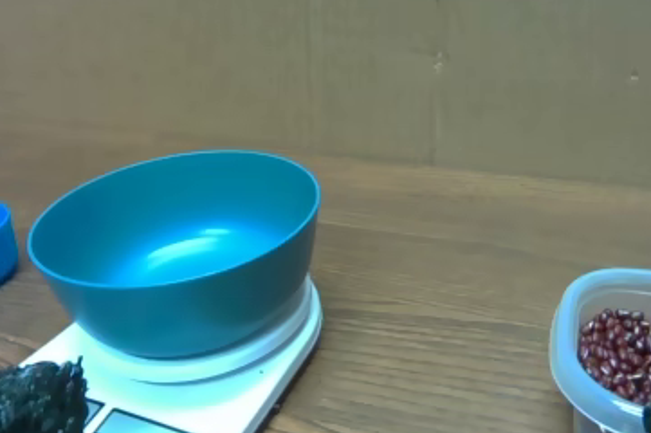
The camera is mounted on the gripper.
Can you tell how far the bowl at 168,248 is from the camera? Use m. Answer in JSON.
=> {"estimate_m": 0.419}
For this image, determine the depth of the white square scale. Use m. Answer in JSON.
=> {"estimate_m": 0.307}
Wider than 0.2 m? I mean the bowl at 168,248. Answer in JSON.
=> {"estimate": false}
